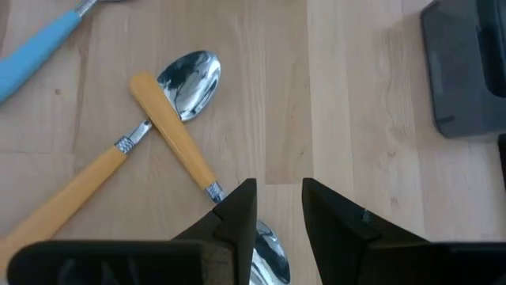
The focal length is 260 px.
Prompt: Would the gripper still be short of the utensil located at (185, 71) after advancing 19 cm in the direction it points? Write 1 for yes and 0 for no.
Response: 0

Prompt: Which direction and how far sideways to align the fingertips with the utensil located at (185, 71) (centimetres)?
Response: Left by 6.2 cm.

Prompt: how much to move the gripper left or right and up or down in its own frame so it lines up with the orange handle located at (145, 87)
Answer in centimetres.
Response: Left by 9.0 cm, then up by 2.9 cm.

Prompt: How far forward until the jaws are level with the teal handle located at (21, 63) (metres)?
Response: 0.074 m.

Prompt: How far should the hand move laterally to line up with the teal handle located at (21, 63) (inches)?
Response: Left by 6.3 in.

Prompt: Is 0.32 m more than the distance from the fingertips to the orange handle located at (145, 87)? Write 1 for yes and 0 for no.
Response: 1

